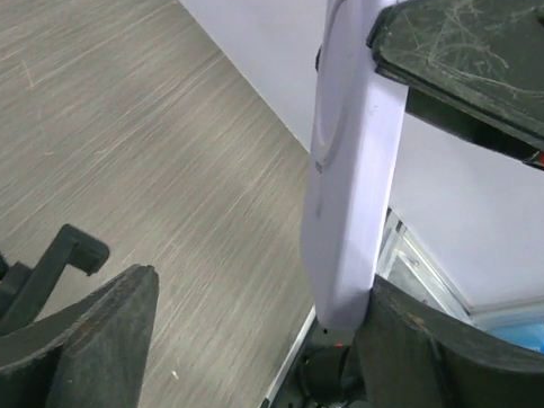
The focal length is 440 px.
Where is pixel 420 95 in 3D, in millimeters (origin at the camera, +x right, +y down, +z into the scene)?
(60, -44, 183)

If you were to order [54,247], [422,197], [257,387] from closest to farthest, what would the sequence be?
[54,247]
[257,387]
[422,197]

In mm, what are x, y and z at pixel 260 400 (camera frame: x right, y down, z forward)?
(-12, 202, 445)

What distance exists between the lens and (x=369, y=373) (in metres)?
0.13

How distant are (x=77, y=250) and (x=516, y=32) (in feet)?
0.60

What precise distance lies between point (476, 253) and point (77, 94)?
1.942 ft

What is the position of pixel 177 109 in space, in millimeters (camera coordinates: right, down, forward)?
(-108, -107, 507)

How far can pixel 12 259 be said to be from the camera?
0.35 meters

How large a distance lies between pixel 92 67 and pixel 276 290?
0.31 m

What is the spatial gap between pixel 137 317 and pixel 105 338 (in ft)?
0.09

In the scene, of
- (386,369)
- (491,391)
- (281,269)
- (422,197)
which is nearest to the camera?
(491,391)

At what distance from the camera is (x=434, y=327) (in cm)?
9.2

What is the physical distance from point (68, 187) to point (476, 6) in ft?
1.24

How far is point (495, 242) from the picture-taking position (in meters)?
0.65

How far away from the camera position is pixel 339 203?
0.12 meters

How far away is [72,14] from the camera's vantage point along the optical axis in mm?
464

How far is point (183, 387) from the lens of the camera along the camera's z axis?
1.311ft

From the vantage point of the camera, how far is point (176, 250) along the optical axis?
0.45 meters

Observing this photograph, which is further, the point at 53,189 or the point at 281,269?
the point at 281,269

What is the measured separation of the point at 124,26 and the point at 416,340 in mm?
509

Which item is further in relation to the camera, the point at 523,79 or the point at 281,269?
the point at 281,269

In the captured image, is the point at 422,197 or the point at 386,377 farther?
the point at 422,197

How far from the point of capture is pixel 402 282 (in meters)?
0.66
